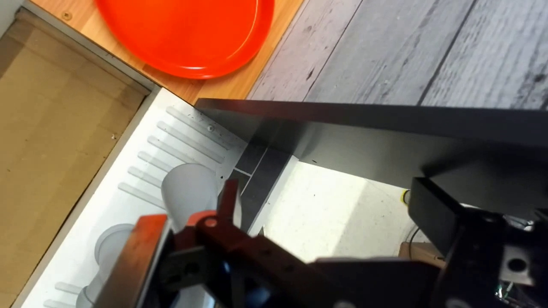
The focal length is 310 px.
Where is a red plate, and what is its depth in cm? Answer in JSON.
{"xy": [195, 37], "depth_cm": 32.2}
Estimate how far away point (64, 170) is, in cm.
38.4
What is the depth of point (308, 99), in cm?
25.5
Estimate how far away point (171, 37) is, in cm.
31.1
